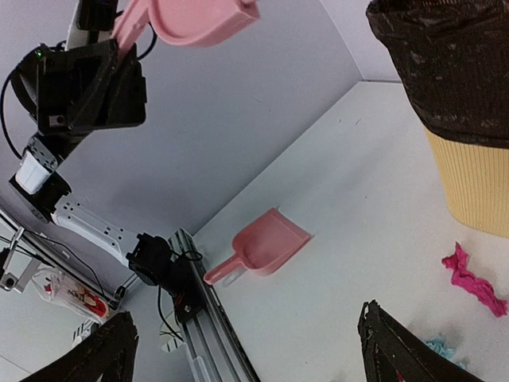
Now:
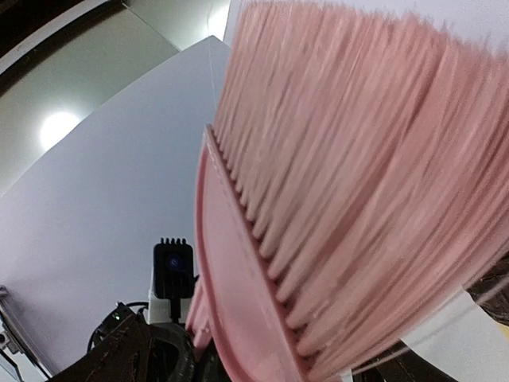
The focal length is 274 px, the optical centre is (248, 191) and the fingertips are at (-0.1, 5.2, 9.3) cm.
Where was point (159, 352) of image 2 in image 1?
[76, 74]
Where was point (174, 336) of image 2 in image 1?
[98, 46]
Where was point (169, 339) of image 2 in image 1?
[91, 53]
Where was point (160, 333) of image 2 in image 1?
[80, 52]
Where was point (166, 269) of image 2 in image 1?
[93, 1]
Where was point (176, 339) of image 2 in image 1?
[101, 47]
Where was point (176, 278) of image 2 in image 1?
[100, 10]
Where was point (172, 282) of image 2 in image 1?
[96, 14]
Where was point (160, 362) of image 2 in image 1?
[75, 84]
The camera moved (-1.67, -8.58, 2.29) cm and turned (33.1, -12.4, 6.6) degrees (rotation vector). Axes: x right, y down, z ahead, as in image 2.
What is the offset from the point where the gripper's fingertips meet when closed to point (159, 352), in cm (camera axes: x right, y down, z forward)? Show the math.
In image 1: (76, 74)
Lens distortion: too large to triangulate
Estimated depth ≈ 16.9 cm
Right of the camera ≈ -6.5 cm
Down from the camera ≈ 11.8 cm
From the fingertips = (right, down, depth) - fingertips = (-6.5, 11.8, 16.9) - (-0.1, 5.2, 9.3) = (-6.4, 6.6, 7.6) cm
Between the fingers? no
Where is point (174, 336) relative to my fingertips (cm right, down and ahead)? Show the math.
In image 1: (98, 46)
Lens distortion: too large to triangulate
Estimated depth ≈ 15.3 cm
Right of the camera ≈ -4.7 cm
Down from the camera ≈ 9.2 cm
From the fingertips = (right, down, depth) - fingertips = (-4.7, 9.2, 15.3) - (-0.1, 5.2, 9.3) = (-4.6, 4.0, 6.0) cm
Between the fingers? no
